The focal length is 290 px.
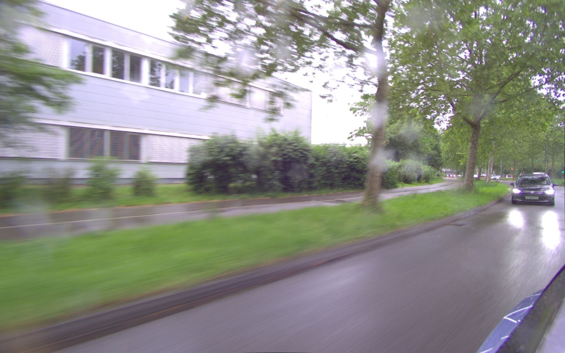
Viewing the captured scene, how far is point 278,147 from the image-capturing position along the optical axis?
55.2ft

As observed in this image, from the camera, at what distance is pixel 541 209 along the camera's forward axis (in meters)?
12.8

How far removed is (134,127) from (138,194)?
876 centimetres

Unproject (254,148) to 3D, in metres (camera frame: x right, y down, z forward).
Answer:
(-1.30, -1.29, 15.93)

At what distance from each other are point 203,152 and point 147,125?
798 cm

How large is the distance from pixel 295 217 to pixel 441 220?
4.75 m

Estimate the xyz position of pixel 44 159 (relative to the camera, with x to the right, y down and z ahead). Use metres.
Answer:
(-12.75, -0.69, 15.92)

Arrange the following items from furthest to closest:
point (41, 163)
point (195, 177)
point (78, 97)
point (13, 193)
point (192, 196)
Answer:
point (78, 97), point (41, 163), point (195, 177), point (192, 196), point (13, 193)

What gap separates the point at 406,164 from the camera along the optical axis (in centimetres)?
3248

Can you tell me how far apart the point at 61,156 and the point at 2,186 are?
311 inches

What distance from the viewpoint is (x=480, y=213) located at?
11.9 metres

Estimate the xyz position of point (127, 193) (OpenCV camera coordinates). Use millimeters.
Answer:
(-5942, 779, 11500)

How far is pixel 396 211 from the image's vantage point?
9.67m

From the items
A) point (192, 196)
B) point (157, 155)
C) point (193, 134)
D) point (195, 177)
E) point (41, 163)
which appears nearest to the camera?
point (192, 196)

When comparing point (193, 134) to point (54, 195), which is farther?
point (193, 134)

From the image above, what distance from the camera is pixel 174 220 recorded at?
761 centimetres

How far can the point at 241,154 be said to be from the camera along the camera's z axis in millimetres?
14326

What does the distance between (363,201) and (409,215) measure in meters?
1.57

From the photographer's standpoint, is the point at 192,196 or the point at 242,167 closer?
the point at 192,196

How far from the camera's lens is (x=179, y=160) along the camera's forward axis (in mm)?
20871

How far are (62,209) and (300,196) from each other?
10.6 metres

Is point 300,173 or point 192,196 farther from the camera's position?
point 300,173

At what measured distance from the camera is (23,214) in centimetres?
844
